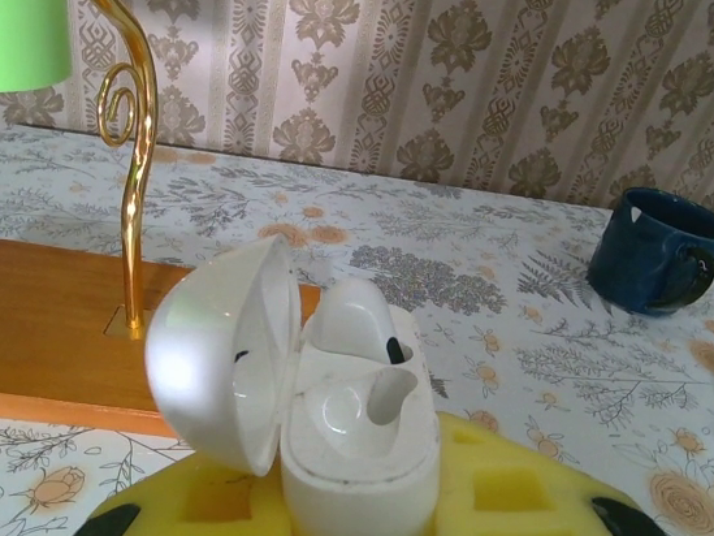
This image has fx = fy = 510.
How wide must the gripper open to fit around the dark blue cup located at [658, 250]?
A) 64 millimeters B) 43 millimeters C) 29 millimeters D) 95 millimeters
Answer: D
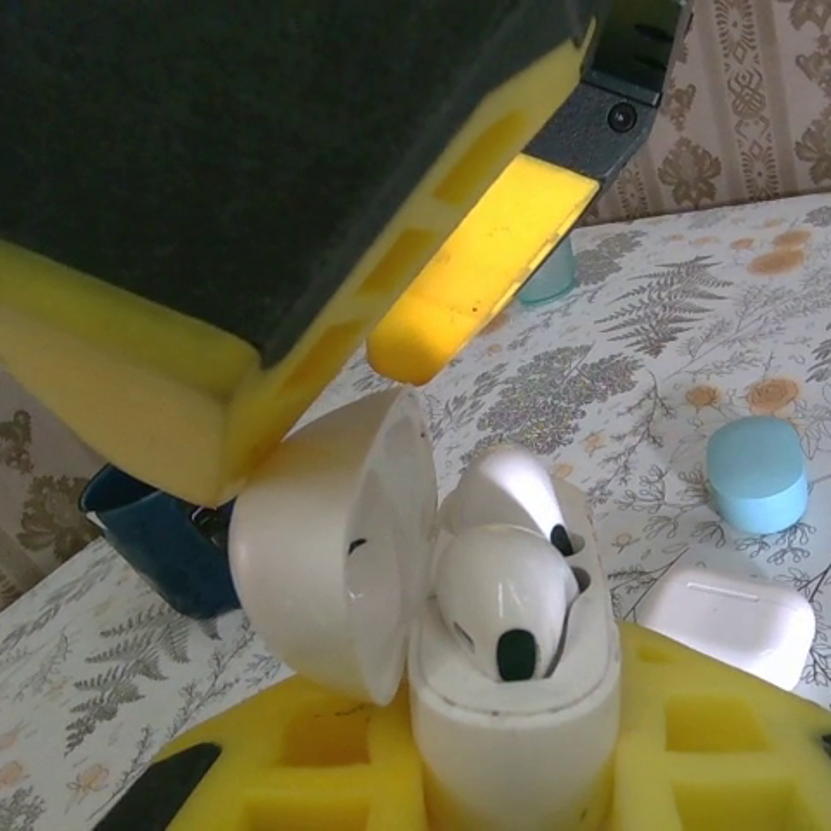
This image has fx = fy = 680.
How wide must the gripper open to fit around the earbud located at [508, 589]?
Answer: 13 millimeters.
